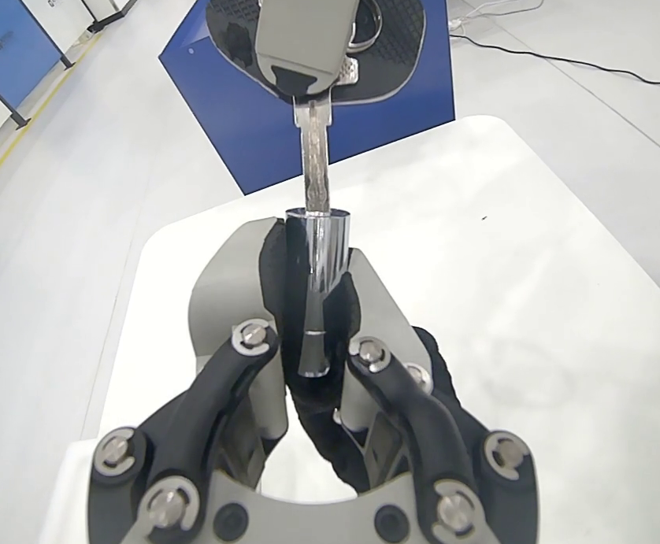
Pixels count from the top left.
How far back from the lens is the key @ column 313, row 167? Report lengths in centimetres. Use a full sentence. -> From the lens, the key @ column 313, row 167 is about 10.7 centimetres away.
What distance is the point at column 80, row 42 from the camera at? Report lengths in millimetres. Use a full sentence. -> From the viewpoint of this photo, the point at column 80, row 42 is 4719 millimetres away.
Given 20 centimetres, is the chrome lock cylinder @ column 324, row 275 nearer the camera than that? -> Yes
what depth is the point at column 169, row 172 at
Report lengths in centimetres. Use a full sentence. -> The z-distance from the camera to the point at column 169, row 172 is 198.3 centimetres.
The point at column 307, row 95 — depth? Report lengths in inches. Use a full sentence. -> In camera coordinates, the point at column 307, row 95 has a depth of 3.8 inches.
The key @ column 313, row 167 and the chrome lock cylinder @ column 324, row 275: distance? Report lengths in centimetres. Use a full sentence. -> Between the key @ column 313, row 167 and the chrome lock cylinder @ column 324, row 275, the distance is 3.1 centimetres.
